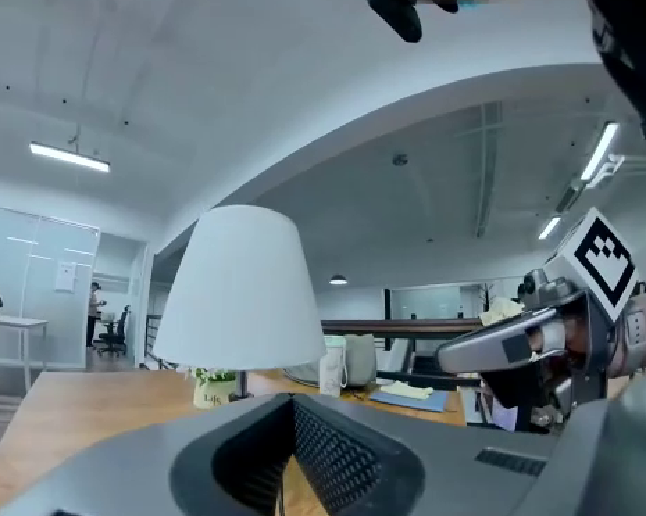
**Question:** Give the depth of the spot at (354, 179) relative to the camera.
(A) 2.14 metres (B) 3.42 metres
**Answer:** (B)

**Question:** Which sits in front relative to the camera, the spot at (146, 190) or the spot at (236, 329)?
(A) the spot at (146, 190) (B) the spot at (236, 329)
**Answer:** (B)

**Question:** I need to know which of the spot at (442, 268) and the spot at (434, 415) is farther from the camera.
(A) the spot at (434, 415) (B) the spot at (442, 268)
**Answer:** (B)

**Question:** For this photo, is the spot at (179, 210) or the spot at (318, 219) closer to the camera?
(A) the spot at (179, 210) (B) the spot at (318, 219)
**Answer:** (A)

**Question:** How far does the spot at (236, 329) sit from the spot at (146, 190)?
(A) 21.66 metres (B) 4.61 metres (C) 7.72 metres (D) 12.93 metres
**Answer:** (B)

